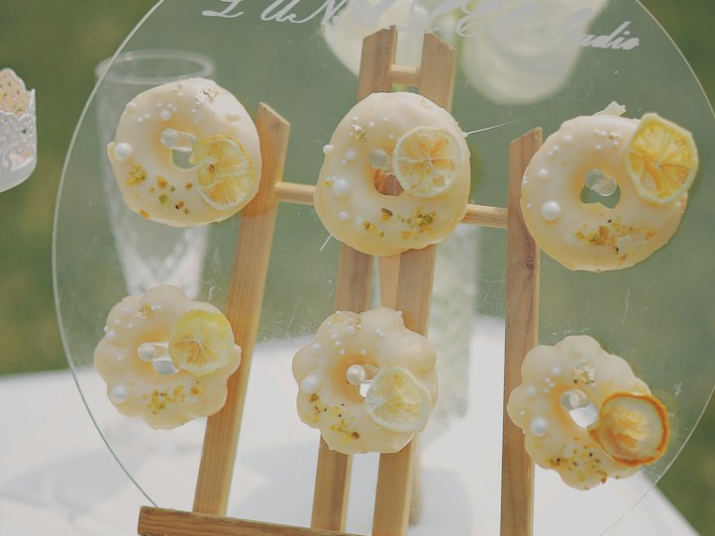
> width of the round glazed donut at (380, 169), in millimetres? Leave out the unit.
65
> Give the depth of the wooden easel relative to the camera. (in millimetres) Leave out the unit.
985
> I'd like to know the width of the donut with lemon slice at (608, 189). (in millimetres) Leave out the unit.
80
